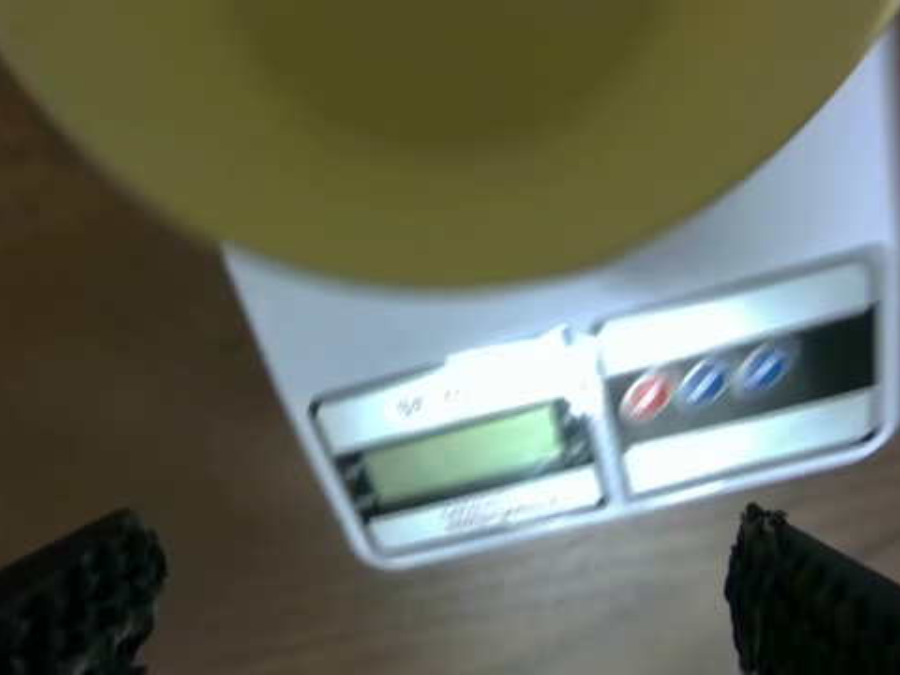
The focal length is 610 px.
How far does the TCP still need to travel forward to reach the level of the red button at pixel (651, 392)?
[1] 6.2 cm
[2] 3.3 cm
1
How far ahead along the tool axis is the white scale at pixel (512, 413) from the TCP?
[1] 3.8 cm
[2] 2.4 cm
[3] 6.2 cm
3
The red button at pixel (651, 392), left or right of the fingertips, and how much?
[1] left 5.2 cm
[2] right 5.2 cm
2
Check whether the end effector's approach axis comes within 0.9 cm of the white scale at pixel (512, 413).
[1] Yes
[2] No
2
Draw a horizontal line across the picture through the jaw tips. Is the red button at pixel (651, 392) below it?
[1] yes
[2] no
2
